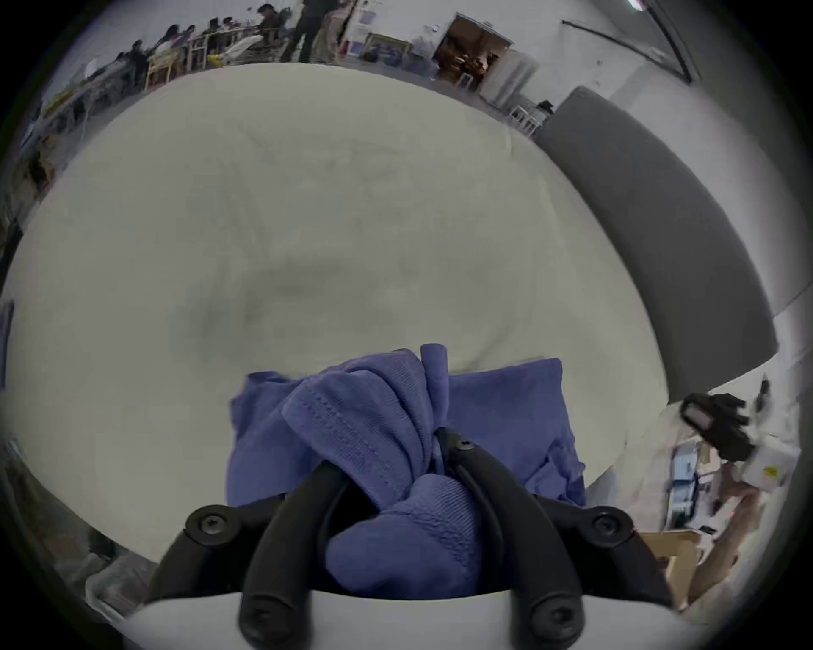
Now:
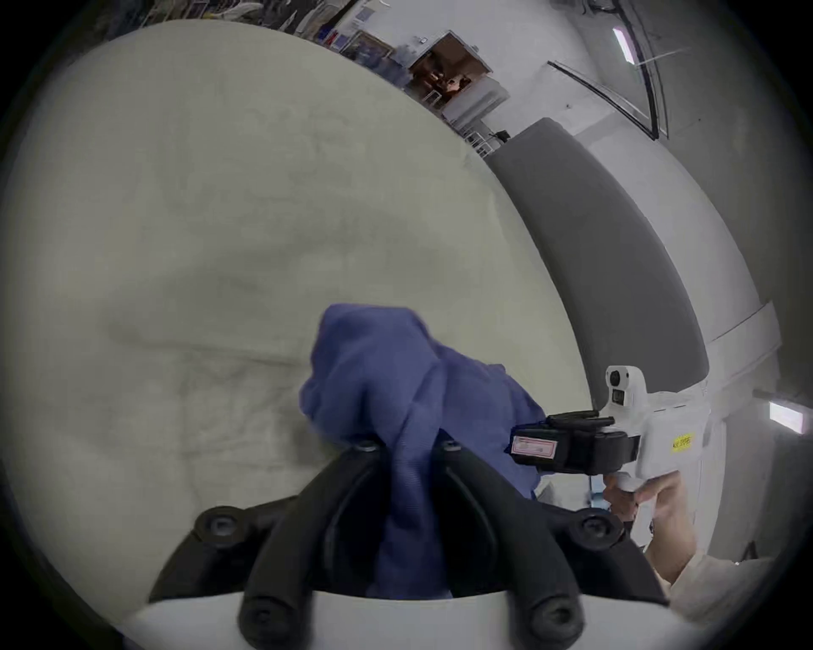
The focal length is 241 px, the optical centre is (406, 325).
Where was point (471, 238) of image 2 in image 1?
[525, 238]
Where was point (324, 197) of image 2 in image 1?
[388, 239]
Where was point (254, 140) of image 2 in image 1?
[316, 199]
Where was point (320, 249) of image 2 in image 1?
[392, 287]
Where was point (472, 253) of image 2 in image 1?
[527, 254]
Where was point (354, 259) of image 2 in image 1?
[419, 289]
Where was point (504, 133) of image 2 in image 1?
[547, 103]
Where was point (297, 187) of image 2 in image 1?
[364, 236]
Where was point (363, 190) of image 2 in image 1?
[418, 222]
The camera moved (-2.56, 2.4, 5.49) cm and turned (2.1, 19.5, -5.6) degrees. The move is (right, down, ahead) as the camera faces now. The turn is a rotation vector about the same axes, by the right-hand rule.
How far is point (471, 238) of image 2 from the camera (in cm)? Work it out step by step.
Same point in image 1: (525, 238)
Lens distortion: too large to triangulate
Depth by eye ≈ 40.2 cm
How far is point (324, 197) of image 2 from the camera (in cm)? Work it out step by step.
Same point in image 1: (388, 239)
Lens distortion: too large to triangulate
Depth by eye ≈ 20.1 cm
